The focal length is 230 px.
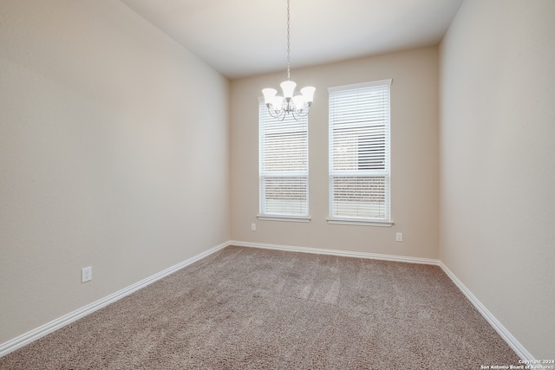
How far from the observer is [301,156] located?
12.4 ft

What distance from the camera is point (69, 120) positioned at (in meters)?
1.91

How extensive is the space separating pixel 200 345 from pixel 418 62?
401 centimetres

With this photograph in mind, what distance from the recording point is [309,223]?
373 cm

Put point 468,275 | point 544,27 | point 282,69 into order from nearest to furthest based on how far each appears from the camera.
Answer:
point 544,27, point 468,275, point 282,69

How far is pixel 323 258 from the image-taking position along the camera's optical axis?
11.3ft

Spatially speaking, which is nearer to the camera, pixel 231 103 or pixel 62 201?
pixel 62 201

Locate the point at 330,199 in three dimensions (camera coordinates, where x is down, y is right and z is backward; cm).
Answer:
(23, 82, -362)

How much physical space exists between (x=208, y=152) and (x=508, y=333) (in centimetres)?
367

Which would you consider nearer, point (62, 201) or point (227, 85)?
point (62, 201)

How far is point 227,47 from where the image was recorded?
3.14m

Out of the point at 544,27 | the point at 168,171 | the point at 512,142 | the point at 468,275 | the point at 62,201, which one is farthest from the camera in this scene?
the point at 168,171

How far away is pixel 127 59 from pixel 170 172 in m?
1.26

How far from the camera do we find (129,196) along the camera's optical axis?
7.96ft

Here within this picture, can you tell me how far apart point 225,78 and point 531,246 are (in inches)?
166

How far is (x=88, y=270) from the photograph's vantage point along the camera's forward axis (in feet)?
6.71

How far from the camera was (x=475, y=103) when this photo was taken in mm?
2094

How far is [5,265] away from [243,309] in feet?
5.57

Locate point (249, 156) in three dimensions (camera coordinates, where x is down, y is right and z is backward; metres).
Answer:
(-0.49, -0.49, -4.05)

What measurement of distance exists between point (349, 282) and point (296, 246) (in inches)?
50.0

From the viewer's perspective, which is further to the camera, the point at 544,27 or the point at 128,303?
the point at 128,303

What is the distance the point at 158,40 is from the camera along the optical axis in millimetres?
2746

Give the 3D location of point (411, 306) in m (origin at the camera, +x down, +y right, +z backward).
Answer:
(1.10, 1.21, -2.12)
